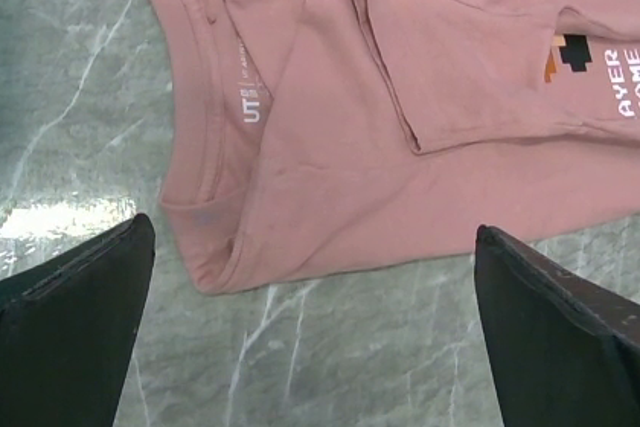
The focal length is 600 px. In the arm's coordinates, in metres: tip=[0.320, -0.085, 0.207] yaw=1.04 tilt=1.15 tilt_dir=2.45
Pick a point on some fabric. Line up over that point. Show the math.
Fabric: at (407, 69)
Spot straight below the gripper: (212, 276)
Error right in the image ≈ 0.115 m
Error up in the image ≈ 0.134 m
Image right, in the arm's axes = (cos(yaw), sin(yaw)) = (cos(1.04), sin(1.04)) = (0.506, 0.862)
Image up, in the arm's axes = (-sin(yaw), cos(yaw)) = (-0.862, 0.506)
Move = error right * image right + error up * image up = 0.115 * (0.506, 0.862) + 0.134 * (-0.862, 0.506) = (-0.057, 0.167) m
Target = tip + move = (0.320, -0.085) + (-0.057, 0.167) = (0.263, 0.082) m
Length of the move = sqrt((-0.057)^2 + 0.167^2) = 0.176 m
Lined up before moving (within 0.02 m)? 0.176 >= 0.02, so no
